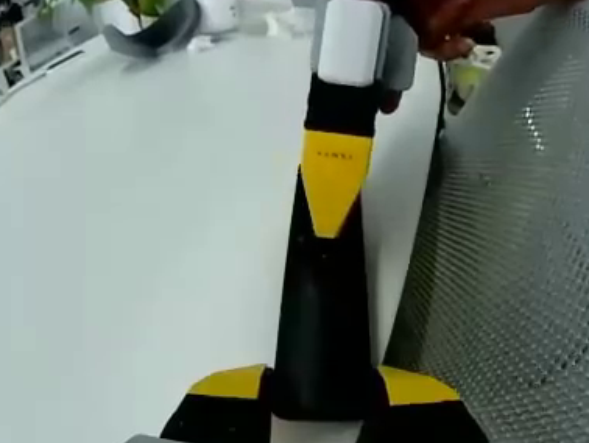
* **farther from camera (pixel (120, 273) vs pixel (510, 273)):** pixel (120, 273)
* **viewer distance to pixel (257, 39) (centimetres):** 46.1
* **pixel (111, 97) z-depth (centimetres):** 37.0
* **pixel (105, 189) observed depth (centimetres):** 22.8
